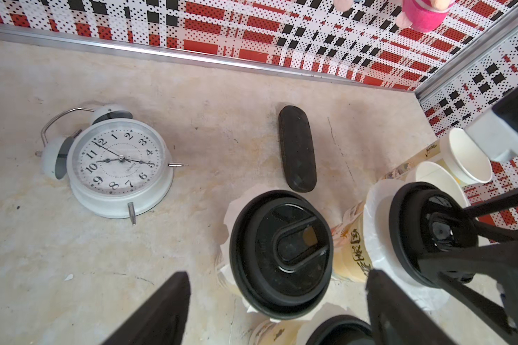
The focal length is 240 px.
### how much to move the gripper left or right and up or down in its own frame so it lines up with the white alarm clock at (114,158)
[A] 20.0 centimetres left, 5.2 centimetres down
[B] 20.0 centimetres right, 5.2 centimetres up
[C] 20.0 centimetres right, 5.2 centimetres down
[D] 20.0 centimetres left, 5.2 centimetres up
[A] 20.0 centimetres left, 5.2 centimetres down

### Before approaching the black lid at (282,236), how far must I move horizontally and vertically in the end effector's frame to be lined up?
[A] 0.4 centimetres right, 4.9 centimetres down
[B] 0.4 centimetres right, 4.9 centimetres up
[A] 0.4 centimetres right, 4.9 centimetres down

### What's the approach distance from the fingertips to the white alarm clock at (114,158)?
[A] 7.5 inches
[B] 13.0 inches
[A] 7.5 inches

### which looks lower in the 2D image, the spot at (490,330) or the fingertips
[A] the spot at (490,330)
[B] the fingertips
[A] the spot at (490,330)

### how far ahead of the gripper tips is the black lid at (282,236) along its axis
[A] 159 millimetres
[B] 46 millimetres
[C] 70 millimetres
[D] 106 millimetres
[C] 70 millimetres

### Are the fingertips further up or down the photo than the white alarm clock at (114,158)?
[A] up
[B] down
[B] down

